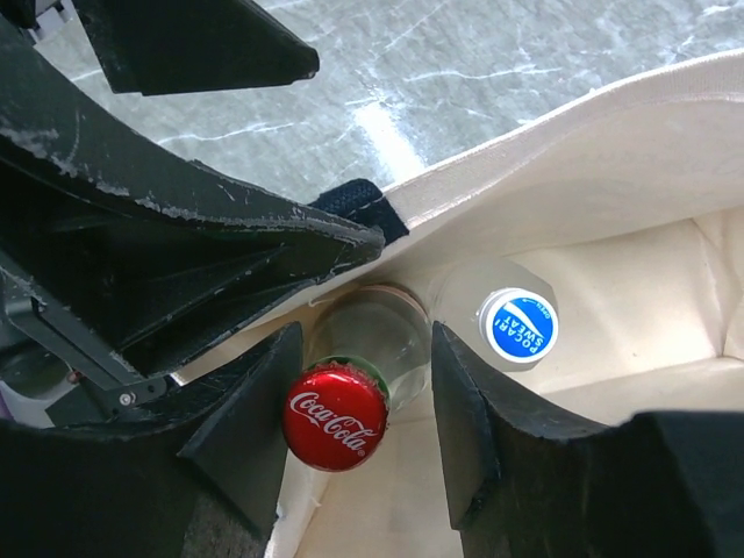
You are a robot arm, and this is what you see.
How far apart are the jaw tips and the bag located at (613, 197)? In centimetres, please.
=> 18.3 cm
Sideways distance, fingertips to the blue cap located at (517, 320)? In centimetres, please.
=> 6.1 cm to the right
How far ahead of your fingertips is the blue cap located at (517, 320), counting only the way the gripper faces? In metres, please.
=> 0.024 m
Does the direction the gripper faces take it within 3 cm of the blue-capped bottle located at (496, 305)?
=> no
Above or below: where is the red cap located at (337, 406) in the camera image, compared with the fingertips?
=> below
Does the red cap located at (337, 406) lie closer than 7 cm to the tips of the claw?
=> yes
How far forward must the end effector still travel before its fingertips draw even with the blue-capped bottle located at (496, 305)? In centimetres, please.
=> 2.9 cm
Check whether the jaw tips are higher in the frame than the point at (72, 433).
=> yes
